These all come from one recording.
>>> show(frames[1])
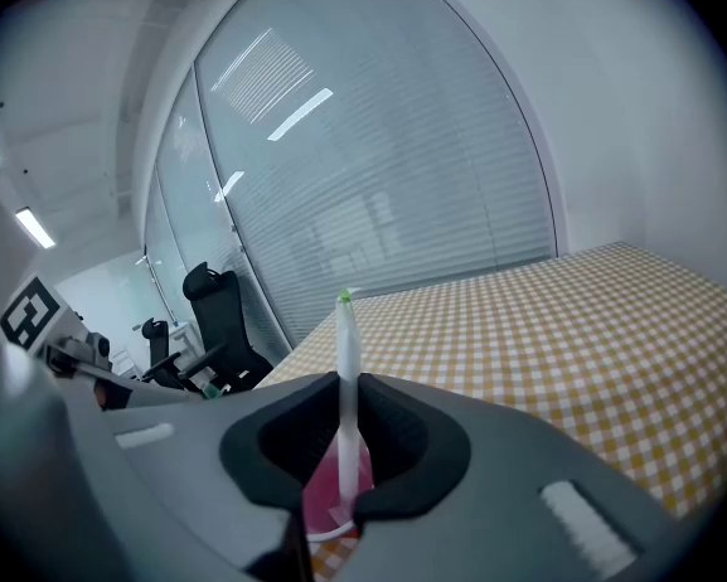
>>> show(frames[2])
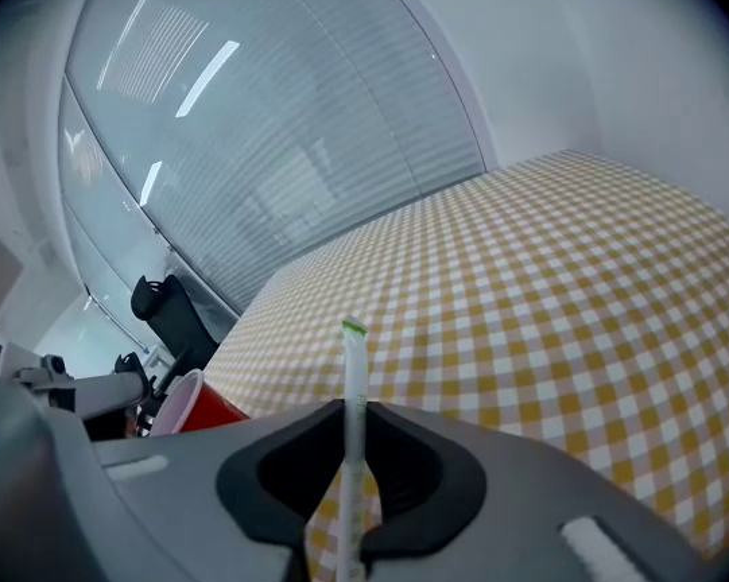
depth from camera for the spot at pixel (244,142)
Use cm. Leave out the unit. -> 40.3
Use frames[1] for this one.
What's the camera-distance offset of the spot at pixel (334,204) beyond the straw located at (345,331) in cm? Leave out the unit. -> 42.9
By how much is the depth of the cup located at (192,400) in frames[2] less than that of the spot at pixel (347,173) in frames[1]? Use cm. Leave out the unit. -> 37.8
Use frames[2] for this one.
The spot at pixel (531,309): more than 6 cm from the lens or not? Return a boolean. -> true
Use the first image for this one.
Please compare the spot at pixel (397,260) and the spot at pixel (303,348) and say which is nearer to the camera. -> spot at pixel (303,348)
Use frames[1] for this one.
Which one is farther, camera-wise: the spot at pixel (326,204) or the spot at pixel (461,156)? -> spot at pixel (326,204)
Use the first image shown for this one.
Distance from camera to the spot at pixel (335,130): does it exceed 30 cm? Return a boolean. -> true
